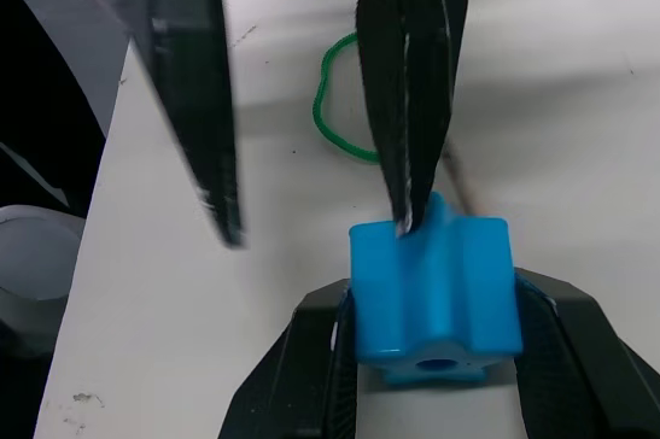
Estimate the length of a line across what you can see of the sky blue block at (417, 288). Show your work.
Physical size ≈ 2.9 cm
Endpoints: (352, 294), (515, 280)
Apparent size = √((515 - 352)² + (294 - 280)²) = 164 px
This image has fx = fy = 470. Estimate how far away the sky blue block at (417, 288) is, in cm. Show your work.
Distance from the camera = focal length · physical size / apparent size = 470 · 2.9 / 164 = 8.3 cm
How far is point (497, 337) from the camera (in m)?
0.08
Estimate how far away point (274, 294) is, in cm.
10.4
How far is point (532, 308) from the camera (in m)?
0.08
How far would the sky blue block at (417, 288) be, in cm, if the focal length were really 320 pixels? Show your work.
Distance from the camera = focal length · physical size / apparent size = 320 · 2.9 / 164 = 5.7 cm
